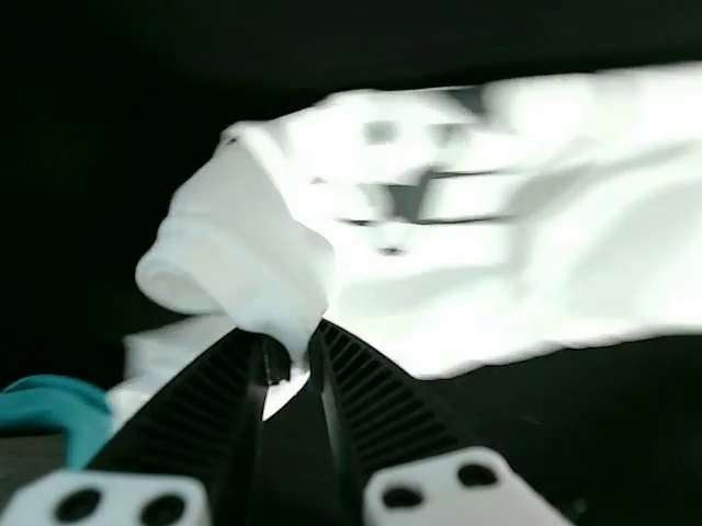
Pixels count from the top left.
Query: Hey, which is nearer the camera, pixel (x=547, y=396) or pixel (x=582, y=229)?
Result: pixel (x=582, y=229)
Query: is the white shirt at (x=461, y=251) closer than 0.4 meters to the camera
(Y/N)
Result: Y
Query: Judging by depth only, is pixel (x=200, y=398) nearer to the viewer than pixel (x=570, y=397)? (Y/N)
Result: Y
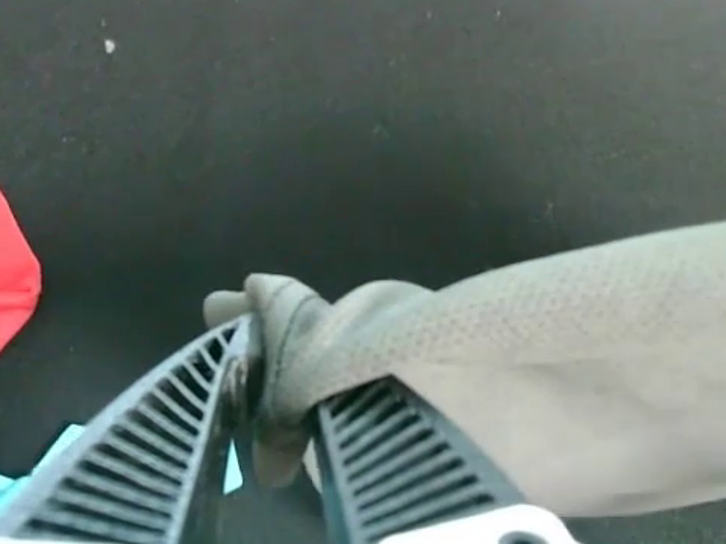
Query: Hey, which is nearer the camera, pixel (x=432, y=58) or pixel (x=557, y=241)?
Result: pixel (x=557, y=241)
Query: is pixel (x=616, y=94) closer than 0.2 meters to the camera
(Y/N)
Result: N
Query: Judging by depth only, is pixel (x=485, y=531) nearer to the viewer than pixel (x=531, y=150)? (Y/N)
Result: Y
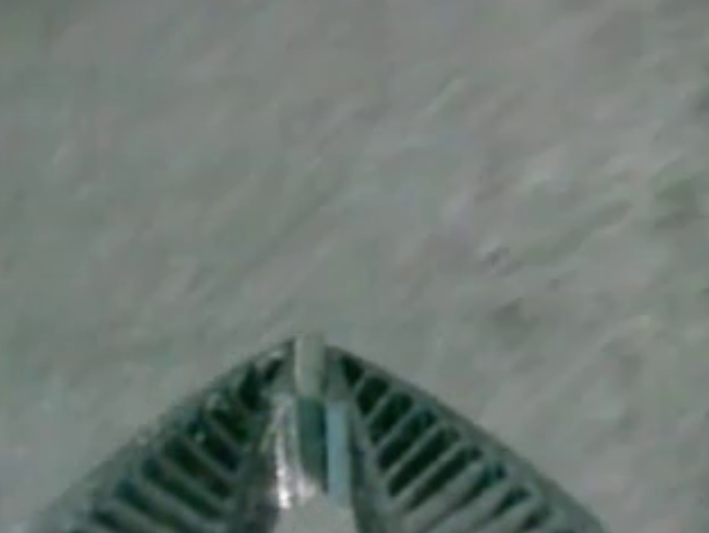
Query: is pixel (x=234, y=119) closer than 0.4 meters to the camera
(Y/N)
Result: Y
